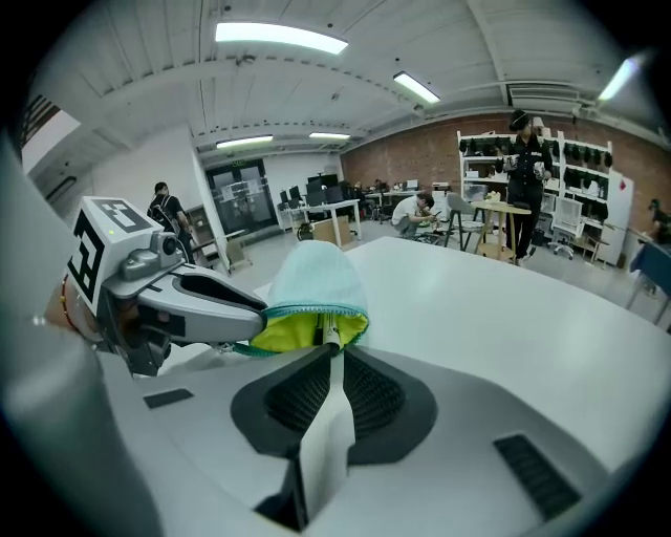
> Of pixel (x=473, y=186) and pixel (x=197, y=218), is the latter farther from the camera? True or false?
False
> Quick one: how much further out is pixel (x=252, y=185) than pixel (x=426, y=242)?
Close to 2.37 m.
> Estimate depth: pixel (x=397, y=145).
That's 3.75 m.
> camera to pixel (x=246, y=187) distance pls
The depth is 4.40 m.
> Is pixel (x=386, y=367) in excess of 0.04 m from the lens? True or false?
True
